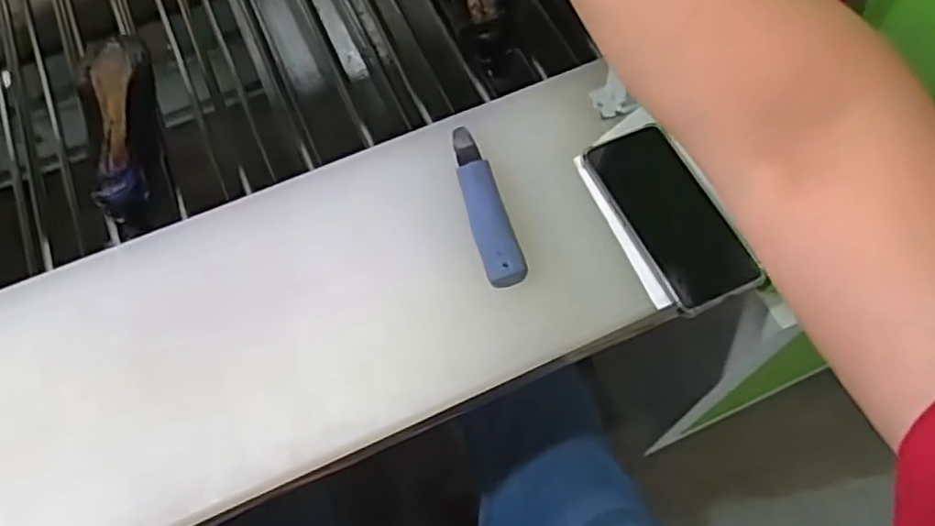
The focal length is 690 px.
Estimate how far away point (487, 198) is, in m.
0.56
